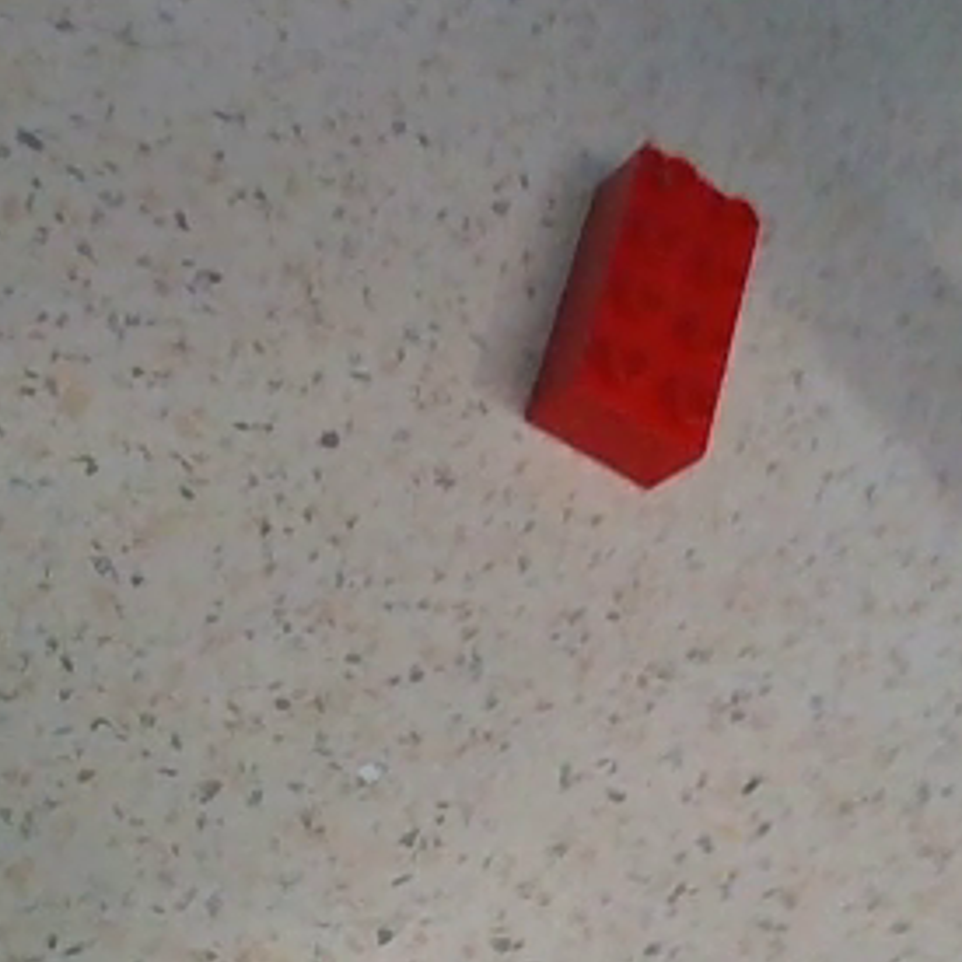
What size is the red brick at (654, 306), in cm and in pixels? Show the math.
Real size ≈ 6.7 cm
Edges: (605, 465), (698, 168)
Size in the image = √((698 − 605)² + (465 − 168)²) = 311 px
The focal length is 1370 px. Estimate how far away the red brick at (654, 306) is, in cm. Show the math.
Distance = focal length × real size ÷ size in the image = 1370 × 6.7 ÷ 311 = 29.5 cm
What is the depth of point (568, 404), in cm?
26.5
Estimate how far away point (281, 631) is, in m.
0.241
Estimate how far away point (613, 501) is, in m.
0.280
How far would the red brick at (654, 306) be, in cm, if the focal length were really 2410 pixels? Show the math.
Distance = focal length × real size ÷ size in the image = 2410 × 6.7 ÷ 311 = 51.9 cm
